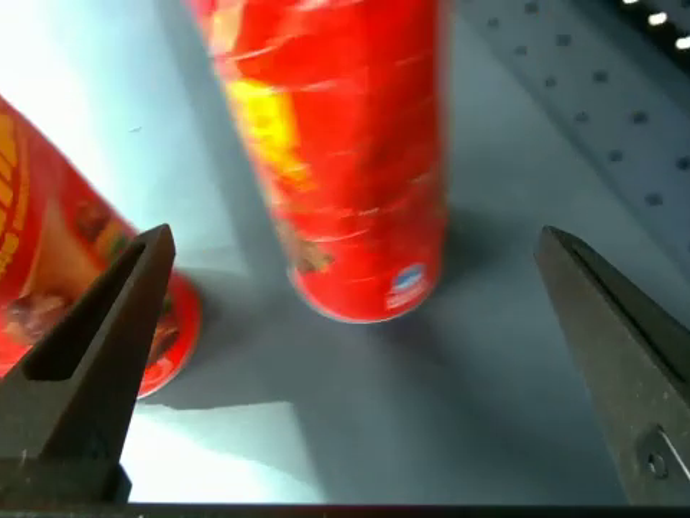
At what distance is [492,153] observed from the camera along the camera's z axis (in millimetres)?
245

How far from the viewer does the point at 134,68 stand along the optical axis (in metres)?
0.287

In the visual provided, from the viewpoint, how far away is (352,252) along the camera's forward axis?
0.138m

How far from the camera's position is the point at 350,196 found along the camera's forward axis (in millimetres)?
108

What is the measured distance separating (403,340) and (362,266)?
0.228 ft

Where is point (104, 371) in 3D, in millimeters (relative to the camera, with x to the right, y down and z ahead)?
(-43, 20, 82)

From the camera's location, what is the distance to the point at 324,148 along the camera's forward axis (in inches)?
3.66

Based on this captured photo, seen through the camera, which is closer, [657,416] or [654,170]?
[657,416]

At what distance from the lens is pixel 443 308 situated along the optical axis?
0.211 m

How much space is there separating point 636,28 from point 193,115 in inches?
8.60

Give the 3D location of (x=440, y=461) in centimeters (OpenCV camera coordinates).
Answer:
(3.7, 7.9, 18.6)

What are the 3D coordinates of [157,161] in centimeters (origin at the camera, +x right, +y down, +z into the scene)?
(-10.5, -5.4, 25.5)

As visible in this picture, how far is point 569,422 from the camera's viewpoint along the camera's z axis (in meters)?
0.189

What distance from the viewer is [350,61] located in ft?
0.241

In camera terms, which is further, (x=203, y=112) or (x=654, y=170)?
(x=203, y=112)

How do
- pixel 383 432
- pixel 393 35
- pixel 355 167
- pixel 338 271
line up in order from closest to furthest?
pixel 393 35, pixel 355 167, pixel 338 271, pixel 383 432

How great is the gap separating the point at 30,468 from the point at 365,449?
0.146 m

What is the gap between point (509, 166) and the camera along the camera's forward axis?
24.0 cm

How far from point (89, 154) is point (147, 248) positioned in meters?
0.191

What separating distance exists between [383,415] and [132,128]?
21.1 centimetres

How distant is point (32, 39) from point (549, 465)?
393mm

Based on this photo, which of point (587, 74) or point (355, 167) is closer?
point (355, 167)

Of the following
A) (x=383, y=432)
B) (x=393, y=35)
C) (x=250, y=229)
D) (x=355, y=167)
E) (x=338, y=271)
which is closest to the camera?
(x=393, y=35)
